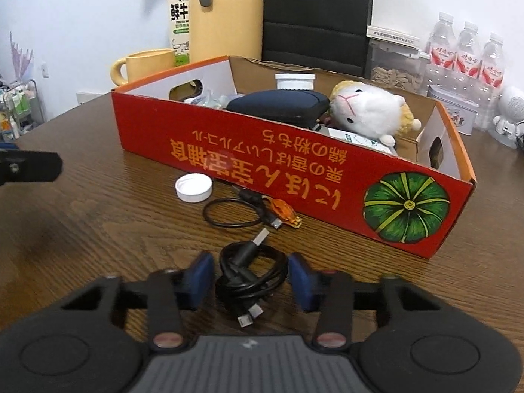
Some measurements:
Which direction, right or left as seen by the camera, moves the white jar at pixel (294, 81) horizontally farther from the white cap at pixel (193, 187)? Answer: right
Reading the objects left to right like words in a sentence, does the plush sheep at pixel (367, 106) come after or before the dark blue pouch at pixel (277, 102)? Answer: after
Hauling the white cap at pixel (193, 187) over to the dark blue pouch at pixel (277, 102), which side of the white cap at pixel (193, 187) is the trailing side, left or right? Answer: left
